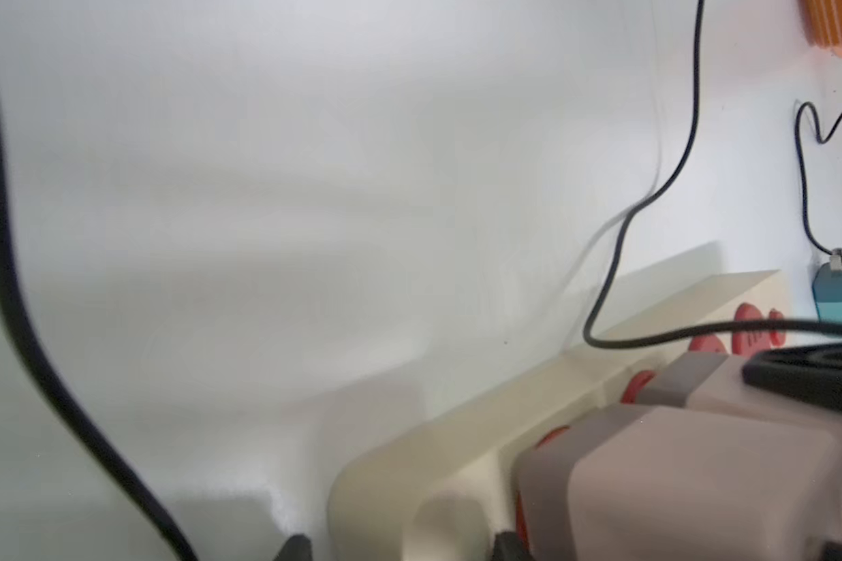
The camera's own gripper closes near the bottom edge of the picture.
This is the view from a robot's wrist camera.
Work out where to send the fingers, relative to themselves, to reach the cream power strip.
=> right by 0.3 centimetres; up by 1.9 centimetres; back by 0.2 centimetres
